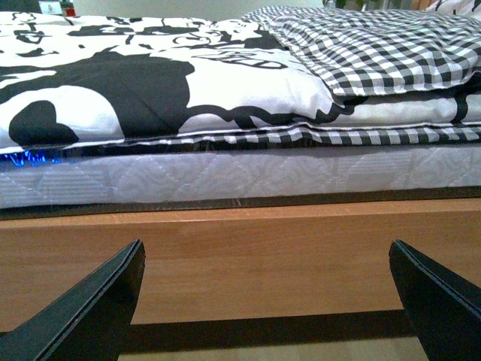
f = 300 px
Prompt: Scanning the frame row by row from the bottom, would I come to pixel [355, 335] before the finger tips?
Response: Yes.

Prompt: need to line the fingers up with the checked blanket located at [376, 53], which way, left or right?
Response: Right.

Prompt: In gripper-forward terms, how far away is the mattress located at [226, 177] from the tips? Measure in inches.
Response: 7in.

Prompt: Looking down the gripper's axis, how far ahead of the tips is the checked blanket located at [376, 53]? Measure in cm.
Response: 29cm.

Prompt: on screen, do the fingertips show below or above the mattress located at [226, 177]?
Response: Below.

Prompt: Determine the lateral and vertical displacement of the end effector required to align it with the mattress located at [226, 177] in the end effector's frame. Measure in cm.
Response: Left: 2cm, down: 7cm.

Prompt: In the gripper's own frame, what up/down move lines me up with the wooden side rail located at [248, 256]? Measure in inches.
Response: Down: 6in.

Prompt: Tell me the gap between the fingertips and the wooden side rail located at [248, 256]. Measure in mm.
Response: 229mm.

